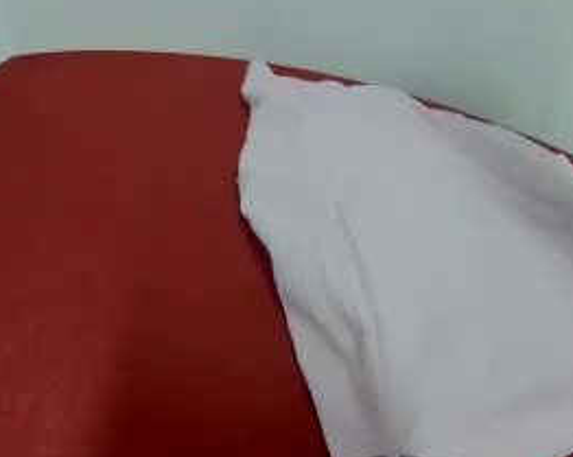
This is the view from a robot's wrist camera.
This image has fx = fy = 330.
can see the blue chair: No.
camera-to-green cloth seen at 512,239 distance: Green cloth not found.
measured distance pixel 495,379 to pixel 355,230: 0.111 meters.
